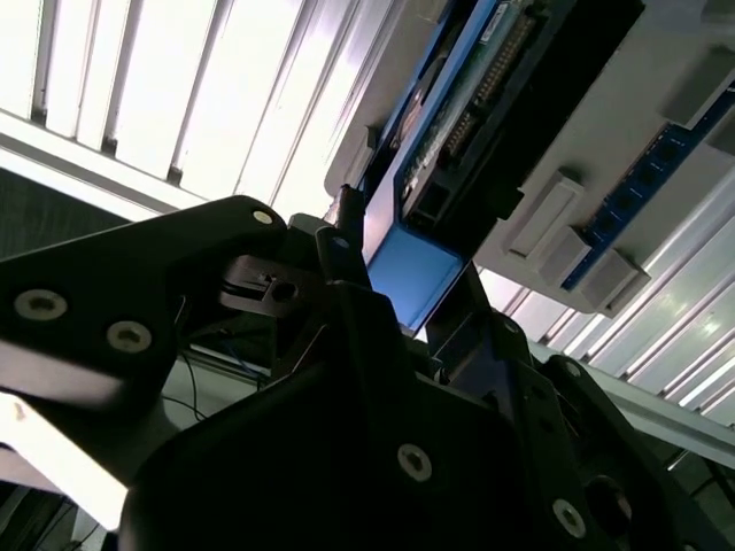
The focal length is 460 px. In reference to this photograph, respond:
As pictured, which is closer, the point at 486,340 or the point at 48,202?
the point at 486,340

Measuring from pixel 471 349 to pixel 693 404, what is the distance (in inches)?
13.80

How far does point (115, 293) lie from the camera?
71 millimetres

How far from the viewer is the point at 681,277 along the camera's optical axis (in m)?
0.301

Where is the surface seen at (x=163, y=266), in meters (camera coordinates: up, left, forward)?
(0.001, 0.036, 0.080)

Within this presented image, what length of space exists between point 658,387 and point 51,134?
455 mm

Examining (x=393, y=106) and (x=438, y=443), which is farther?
(x=393, y=106)

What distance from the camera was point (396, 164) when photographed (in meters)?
0.149

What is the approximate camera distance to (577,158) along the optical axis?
25.6 centimetres

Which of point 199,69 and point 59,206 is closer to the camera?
point 199,69

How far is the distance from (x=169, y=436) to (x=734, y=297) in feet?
1.219

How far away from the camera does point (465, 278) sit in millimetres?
134

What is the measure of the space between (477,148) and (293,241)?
50 millimetres

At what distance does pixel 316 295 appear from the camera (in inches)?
4.02

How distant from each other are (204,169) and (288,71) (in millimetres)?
77

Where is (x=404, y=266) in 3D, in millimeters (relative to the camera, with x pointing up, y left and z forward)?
(2, -10, 122)

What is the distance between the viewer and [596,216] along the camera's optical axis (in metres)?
0.270

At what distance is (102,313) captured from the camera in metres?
0.067

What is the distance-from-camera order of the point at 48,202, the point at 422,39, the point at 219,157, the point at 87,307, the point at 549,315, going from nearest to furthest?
the point at 87,307 < the point at 422,39 < the point at 219,157 < the point at 549,315 < the point at 48,202

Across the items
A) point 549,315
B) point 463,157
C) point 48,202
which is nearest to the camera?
point 463,157

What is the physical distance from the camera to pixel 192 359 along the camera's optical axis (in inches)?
48.53

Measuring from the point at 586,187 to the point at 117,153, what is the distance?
0.276m

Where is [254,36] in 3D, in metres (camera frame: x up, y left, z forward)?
(0.122, 0.058, 0.232)
